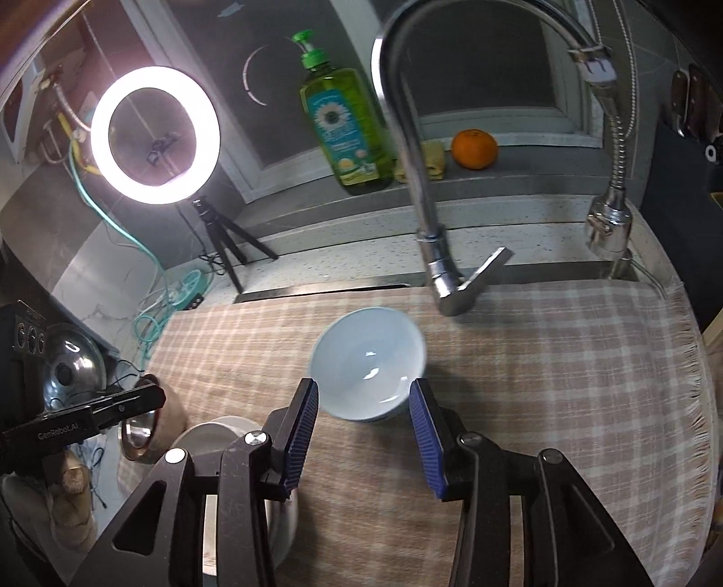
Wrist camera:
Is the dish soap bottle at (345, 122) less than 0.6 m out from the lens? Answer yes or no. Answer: yes
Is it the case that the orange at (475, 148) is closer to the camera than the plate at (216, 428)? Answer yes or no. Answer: no
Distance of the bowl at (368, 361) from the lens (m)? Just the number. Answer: 0.260
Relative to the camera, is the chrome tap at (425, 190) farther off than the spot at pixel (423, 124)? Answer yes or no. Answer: no
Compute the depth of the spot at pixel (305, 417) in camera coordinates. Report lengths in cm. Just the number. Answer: 9.6
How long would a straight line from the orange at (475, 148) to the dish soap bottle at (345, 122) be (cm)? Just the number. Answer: 18.6
